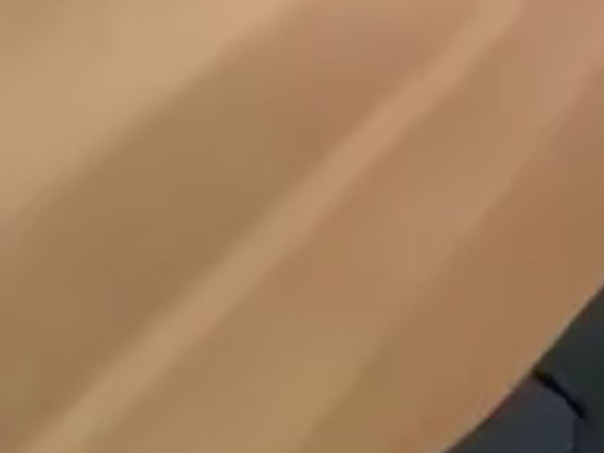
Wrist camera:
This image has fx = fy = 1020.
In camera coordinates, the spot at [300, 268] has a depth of 256 mm.
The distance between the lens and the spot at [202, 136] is 287 mm.
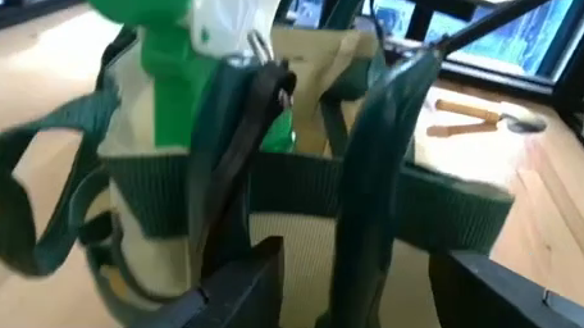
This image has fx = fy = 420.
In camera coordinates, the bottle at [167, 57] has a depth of 96 mm.
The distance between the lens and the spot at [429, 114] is 509 mm.
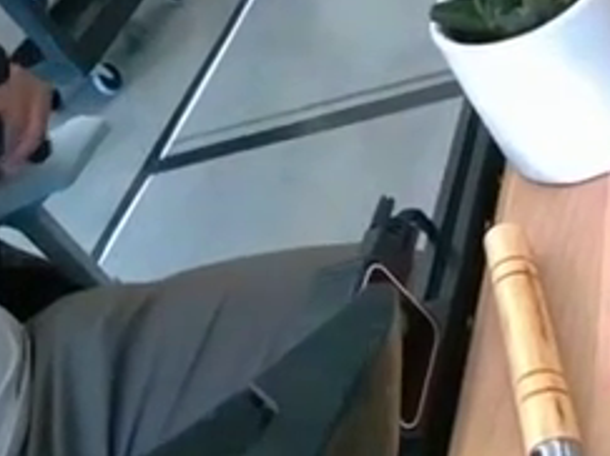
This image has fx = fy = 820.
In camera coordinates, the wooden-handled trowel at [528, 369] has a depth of 250 mm.
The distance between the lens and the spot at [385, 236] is 294 mm.
